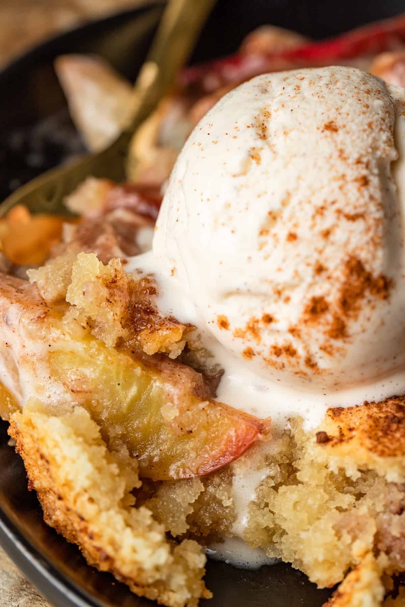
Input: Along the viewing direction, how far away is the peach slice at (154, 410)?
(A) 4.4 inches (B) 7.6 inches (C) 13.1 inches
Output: (B) 7.6 inches
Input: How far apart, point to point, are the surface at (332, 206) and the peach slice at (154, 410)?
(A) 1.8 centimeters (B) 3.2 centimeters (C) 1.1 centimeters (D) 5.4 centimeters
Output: (D) 5.4 centimeters
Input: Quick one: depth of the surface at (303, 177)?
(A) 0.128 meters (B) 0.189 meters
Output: (B) 0.189 meters
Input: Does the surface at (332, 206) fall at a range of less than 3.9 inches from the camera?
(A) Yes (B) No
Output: (B) No
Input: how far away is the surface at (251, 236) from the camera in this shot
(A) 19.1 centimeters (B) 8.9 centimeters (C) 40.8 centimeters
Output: (A) 19.1 centimeters
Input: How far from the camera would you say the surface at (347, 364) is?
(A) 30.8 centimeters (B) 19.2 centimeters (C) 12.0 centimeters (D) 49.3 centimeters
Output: (B) 19.2 centimeters
